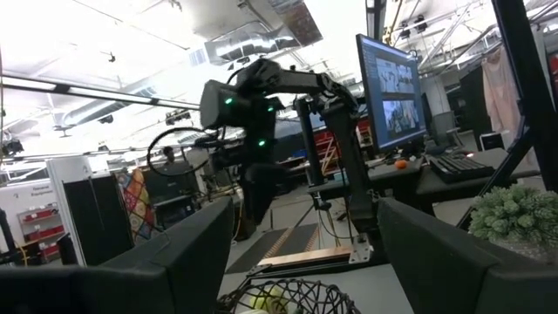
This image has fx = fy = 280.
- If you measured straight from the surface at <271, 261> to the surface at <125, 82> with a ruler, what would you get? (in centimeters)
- approx. 426.7 cm
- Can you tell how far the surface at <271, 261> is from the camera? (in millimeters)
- approx. 856 mm
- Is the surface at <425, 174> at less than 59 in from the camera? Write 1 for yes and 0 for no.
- 1
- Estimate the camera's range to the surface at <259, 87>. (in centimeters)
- approx. 46.0 cm
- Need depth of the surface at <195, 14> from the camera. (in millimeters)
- approx. 3319 mm
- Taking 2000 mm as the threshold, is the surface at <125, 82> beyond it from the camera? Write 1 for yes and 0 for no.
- 1
